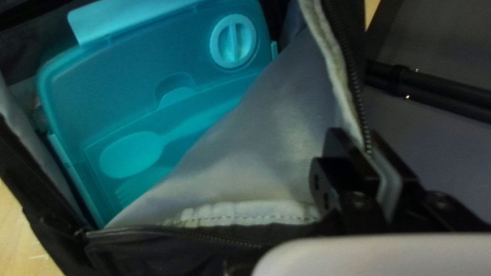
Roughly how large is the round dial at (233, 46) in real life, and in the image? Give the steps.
Actual size ≈ 4.2 cm
Opposite edges: (233, 14), (233, 68)
Size in the image = 68 - 14 = 54 px
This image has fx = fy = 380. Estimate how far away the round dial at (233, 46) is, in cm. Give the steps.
Distance from the camera = focal length · actual size / size in the image = 380 · 4.2 / 54 = 29.6 cm
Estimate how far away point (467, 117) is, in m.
0.54
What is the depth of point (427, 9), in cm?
59.5
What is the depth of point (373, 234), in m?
0.10
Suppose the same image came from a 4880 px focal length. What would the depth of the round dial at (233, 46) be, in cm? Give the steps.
Distance from the camera = focal length · actual size / size in the image = 4880 · 4.2 / 54 = 379.6 cm
